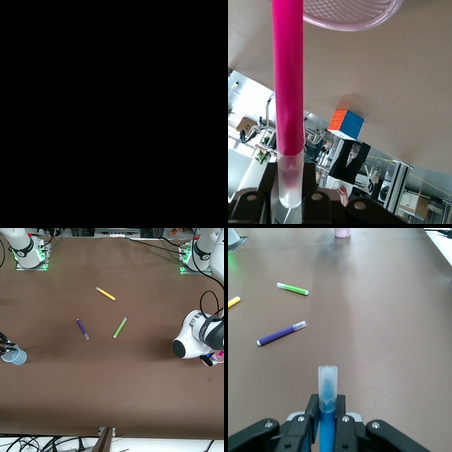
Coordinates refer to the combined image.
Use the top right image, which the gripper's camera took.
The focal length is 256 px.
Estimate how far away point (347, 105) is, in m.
0.627
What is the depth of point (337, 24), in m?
0.160
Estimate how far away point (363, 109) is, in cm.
60.4
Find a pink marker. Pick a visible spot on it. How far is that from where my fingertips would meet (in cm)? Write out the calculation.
Where the fingertips would meet: at (290, 177), depth ≈ 16.4 cm
Pink marker: at (288, 65), depth ≈ 11.2 cm
Ahead = object depth - fingertip depth = 11.2 - 16.4 = -5.2 cm
Right of the fingertips ≈ 0.2 cm
Down from the fingertips ≈ -6.9 cm
Distance = √(ahead² + right² + down²) = √((-5.2)² + 0.2² + (-6.9)²) = 8.6 cm
